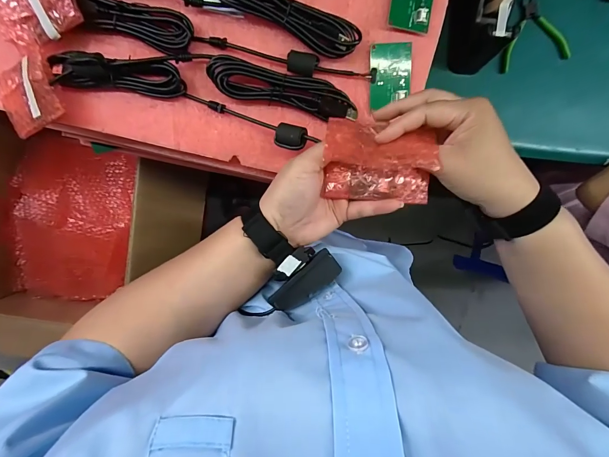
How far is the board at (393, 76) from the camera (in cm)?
34.8
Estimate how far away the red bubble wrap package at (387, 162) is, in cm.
28.2
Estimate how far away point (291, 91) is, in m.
0.333
